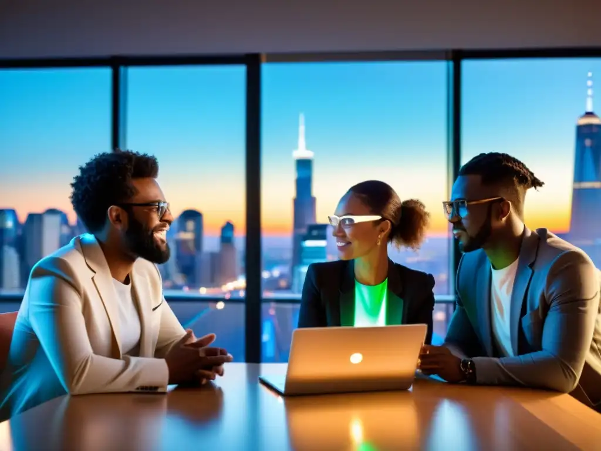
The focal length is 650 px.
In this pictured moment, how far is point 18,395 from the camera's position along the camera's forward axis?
225 cm

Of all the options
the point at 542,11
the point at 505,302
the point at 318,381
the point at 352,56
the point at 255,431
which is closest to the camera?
the point at 255,431

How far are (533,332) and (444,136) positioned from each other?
282 cm

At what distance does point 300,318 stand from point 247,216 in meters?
2.16

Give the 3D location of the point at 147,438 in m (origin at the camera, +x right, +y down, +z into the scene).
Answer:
(-0.37, 0.51, 1.55)

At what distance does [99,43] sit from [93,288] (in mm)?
2905

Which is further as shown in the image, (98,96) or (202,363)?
(98,96)

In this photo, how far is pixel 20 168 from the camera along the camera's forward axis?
5266 millimetres

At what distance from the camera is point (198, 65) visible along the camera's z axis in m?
5.03

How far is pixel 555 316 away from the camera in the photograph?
2258 mm

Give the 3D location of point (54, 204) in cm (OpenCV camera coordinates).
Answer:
(-198, -17, 522)

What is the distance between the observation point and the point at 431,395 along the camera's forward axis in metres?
2.00

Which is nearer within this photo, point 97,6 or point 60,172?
point 97,6

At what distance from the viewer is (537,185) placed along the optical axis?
2756mm

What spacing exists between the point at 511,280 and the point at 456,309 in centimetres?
28

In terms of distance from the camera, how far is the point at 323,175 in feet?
16.5

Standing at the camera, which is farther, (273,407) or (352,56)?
(352,56)

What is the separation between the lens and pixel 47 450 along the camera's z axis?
57.0 inches

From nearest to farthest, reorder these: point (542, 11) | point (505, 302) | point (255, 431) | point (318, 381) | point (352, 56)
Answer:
1. point (255, 431)
2. point (318, 381)
3. point (505, 302)
4. point (542, 11)
5. point (352, 56)

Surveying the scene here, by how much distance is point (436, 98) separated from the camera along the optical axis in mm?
4996

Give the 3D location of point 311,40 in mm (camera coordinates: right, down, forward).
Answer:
(75, -1283, 4484)

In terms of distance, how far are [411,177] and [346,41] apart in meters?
1.14

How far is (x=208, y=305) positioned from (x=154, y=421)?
136 inches
